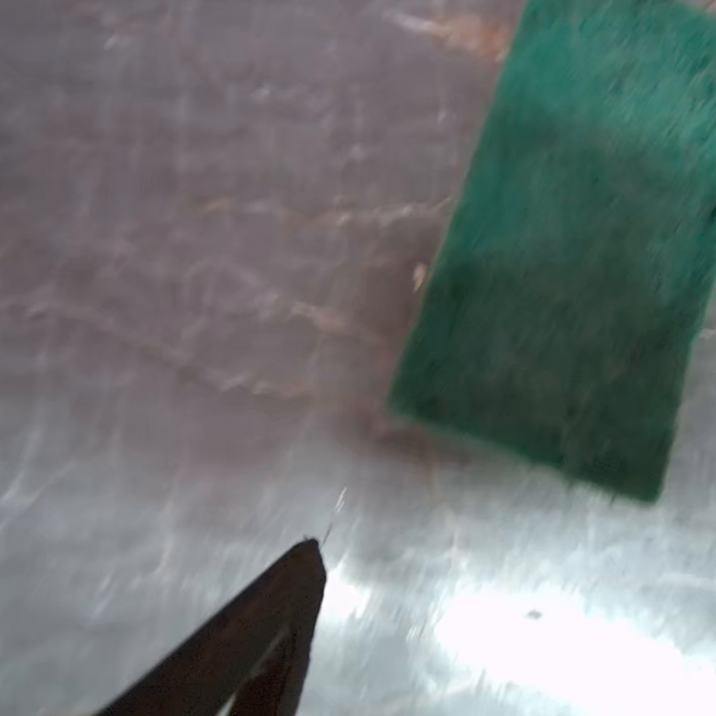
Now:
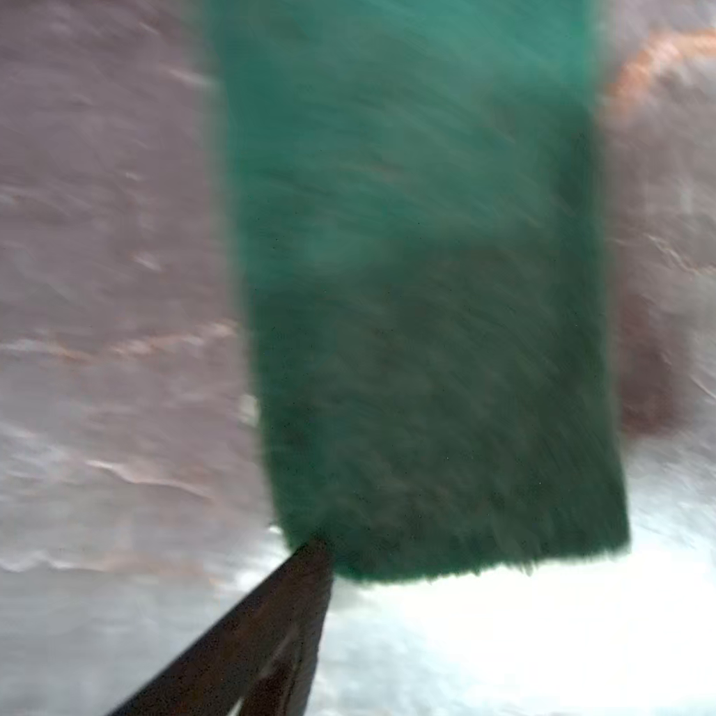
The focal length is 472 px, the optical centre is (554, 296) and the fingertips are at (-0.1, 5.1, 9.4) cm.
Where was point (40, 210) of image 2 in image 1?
[285, 107]
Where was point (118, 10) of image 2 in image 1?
out of view
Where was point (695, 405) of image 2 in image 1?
out of view
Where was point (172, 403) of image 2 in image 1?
[361, 266]
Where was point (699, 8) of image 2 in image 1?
out of view
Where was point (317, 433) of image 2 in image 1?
[468, 301]
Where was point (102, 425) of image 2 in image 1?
[307, 277]
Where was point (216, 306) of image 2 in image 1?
[406, 192]
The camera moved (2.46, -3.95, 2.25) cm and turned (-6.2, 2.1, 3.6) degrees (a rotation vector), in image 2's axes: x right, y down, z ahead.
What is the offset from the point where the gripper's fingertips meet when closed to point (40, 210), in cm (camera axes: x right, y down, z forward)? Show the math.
Same point in image 1: (285, 107)
Lens distortion: small
Corrected for the turn = (285, 107) rotated by (6.2, -2.1, -3.6) degrees = (233, 59)
Disparity in x = 233 − 40 = 193 px
Pixels from centre = 233 − 554 = -321 px
Depth = (focal length × move right − pixels from centre × move ahead) ÷ disparity = (472 × 2.46 − (-321) × 2.25) ÷ 193 = (1161.12 − (-722.25)) ÷ 193 = 1883.37 ÷ 193 = 9.8 cm
Right of the camera = (x − centre x) × depth ÷ focal length = (40 − 554) × 9.8 ÷ 472 = -10.7 cm
Down from the camera = (y − centre y) × depth ÷ focal length = (210 − 296) × 9.8 ÷ 472 = -1.8 cm
Offset = (right, down, depth) − fingertips = (-10.7, -1.8, 9.8) − (-0.1, 5.1, 9.4) = (-10.6, -6.9, 0.4) cm
Between the fingers? no
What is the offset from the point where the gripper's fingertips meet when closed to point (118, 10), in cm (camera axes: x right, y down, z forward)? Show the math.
Same point in image 1: out of view, so can't triangulate
Depth by eye ≈ 9.5 cm
Right of the camera ≈ -8.8 cm
Down from the camera ≈ -5.4 cm
Offset = (right, down, depth) − fingertips = (-8.8, -5.4, 9.5) − (-0.1, 5.1, 9.4) = (-8.7, -10.5, 0.1) cm
Between the fingers? no
